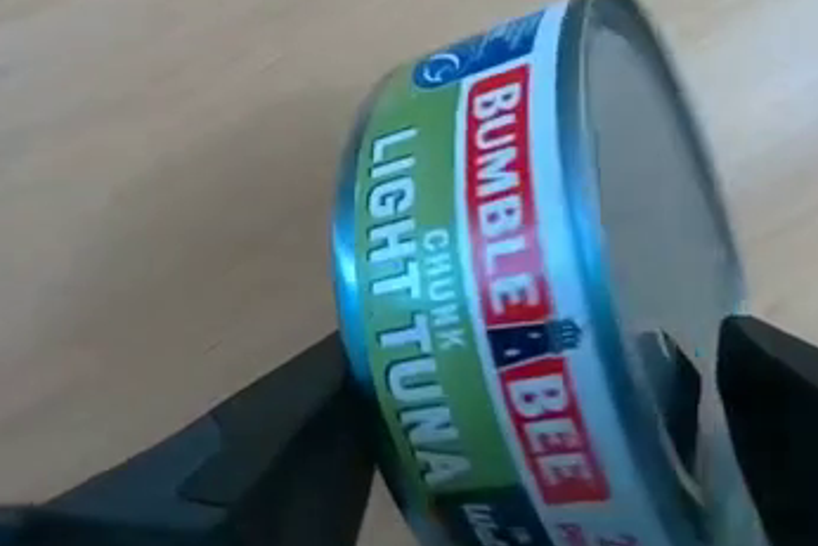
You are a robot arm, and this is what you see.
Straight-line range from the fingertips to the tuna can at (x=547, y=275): 1.4 inches.
